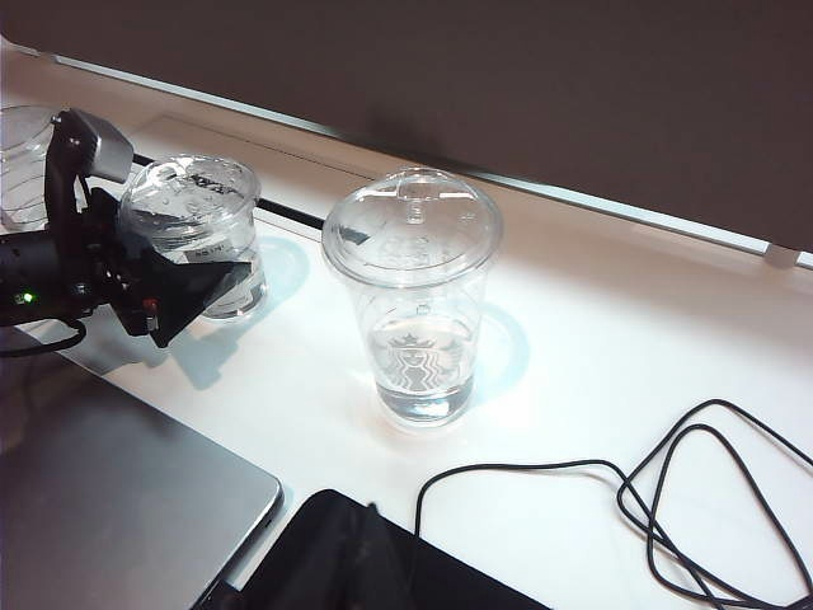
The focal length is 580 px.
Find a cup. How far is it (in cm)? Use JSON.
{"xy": [189, 200], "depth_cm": 40.2}
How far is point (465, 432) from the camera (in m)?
0.377
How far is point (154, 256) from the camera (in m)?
0.372
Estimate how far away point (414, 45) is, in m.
0.506
